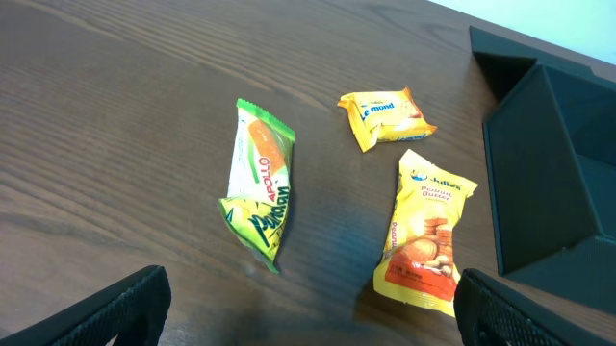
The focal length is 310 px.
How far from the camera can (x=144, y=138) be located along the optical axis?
24.6cm

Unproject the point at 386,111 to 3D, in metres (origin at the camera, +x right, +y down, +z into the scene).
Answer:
(0.069, -0.056, 0.285)

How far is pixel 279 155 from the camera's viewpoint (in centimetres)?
22.3

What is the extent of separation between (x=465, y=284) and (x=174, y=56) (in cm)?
32.1

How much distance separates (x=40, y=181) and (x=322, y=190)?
197 millimetres

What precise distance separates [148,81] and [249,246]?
19.4 centimetres

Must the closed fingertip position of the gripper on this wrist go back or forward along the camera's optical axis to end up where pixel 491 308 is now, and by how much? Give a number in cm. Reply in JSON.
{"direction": "back", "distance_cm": 1.8}

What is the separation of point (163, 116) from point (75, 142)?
65mm

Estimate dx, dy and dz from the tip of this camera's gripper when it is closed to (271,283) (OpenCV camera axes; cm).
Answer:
(-2.4, 3.7, 10.6)

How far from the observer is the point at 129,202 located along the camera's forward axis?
0.699 feet

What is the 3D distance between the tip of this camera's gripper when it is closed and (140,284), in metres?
0.046

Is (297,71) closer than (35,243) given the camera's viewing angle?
No

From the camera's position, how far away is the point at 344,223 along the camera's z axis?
237mm

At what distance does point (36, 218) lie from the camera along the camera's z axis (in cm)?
19.5

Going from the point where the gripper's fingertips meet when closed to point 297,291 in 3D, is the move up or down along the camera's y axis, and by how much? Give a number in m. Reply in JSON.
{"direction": "down", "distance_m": 0.043}

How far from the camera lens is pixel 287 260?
212 mm

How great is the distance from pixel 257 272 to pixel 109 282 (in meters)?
0.087

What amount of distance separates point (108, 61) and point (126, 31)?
51 mm

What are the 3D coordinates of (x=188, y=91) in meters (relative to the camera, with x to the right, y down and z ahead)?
(-0.112, -0.075, 0.286)

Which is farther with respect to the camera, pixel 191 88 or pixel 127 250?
pixel 191 88

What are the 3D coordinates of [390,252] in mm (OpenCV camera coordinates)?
(55, 55, 217)

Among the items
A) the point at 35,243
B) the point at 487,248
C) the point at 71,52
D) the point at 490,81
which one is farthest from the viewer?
the point at 490,81

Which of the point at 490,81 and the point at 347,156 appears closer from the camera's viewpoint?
the point at 347,156

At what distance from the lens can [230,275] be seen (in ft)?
0.653

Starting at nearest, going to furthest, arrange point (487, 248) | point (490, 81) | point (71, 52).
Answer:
point (487, 248), point (71, 52), point (490, 81)

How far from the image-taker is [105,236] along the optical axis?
197mm

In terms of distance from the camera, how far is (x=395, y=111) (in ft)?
0.941
